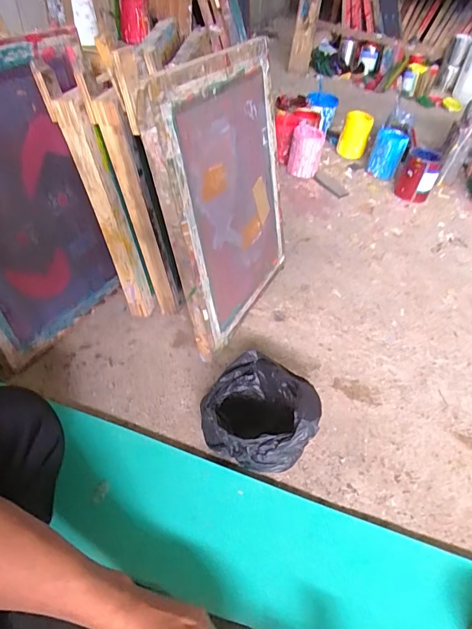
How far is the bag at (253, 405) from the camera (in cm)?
63.1
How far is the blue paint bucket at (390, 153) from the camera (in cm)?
134.8
